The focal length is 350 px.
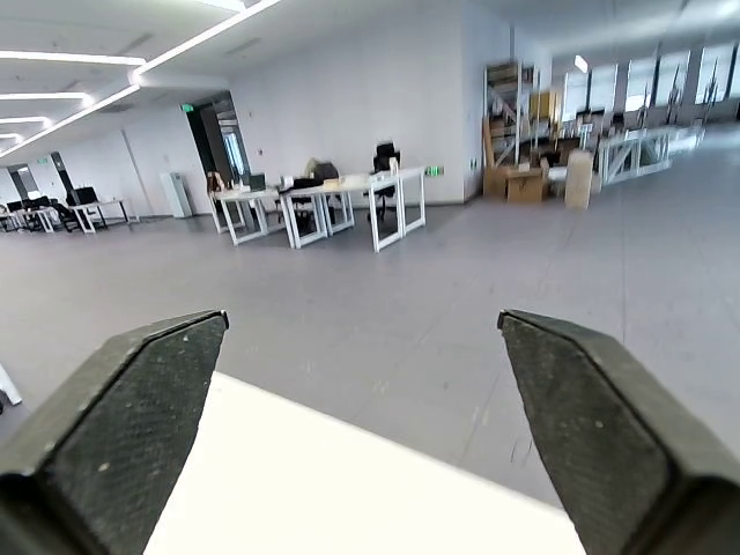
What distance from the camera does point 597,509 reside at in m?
0.06

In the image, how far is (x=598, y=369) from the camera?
62 millimetres

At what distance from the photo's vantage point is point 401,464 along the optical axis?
1.394 ft

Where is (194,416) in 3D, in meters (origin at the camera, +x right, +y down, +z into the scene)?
(-0.040, 0.027, 0.083)

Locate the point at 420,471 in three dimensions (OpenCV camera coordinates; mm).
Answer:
(65, 200, 413)

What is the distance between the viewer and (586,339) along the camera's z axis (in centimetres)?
6.9

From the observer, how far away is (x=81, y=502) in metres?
0.05

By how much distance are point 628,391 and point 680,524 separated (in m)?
0.02

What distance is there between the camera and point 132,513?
61mm

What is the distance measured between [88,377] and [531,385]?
9.0 centimetres

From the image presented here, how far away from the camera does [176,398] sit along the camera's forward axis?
0.08 m

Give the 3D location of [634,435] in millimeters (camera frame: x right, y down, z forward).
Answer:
(41, 20, 53)

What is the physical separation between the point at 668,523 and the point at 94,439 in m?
0.08

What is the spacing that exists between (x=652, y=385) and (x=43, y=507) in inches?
3.65

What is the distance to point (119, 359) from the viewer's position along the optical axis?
0.215ft

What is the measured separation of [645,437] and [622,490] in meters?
0.01

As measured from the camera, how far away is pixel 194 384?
0.08 meters
